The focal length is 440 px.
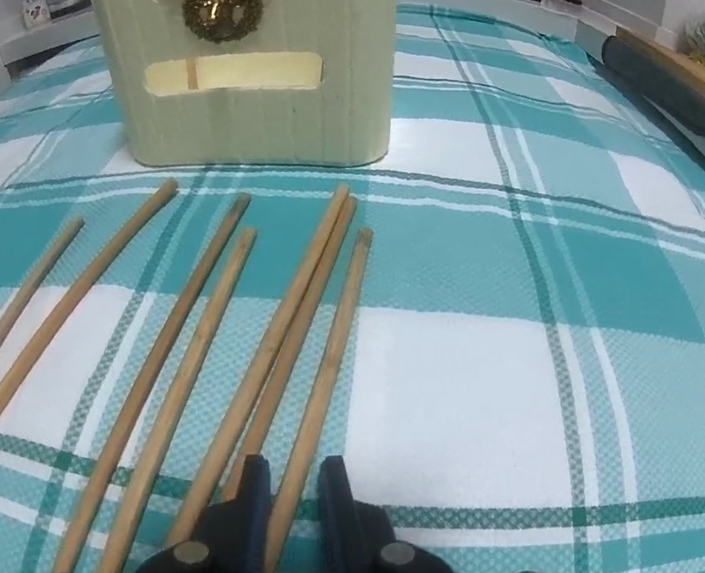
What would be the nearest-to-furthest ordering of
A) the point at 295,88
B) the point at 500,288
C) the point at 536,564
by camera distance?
the point at 536,564 → the point at 500,288 → the point at 295,88

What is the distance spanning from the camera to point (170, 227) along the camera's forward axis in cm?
19.7

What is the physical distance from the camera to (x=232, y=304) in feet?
0.544

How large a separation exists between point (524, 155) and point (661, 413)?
18.2 cm

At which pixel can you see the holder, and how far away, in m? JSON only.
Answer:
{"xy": [253, 51], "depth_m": 0.189}

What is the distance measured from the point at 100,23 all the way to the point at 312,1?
0.114 meters

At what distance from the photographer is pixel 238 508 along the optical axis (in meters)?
0.085

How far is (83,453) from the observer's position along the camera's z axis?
117mm

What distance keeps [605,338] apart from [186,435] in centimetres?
16.8

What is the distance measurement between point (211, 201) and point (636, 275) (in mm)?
222

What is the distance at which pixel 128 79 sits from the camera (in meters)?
0.199

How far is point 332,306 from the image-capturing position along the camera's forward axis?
6.58 inches

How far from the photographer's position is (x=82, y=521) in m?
0.099

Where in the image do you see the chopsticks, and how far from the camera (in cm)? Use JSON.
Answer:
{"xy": [185, 379], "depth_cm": 13.7}

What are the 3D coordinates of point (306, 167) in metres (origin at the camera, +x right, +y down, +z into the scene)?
(-0.024, -0.066, 0.236)

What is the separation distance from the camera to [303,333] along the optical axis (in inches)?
6.11

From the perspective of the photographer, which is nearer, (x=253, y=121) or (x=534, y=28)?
(x=253, y=121)

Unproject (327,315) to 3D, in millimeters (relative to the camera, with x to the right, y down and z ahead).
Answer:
(-9, 11, 164)

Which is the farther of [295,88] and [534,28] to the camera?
[534,28]
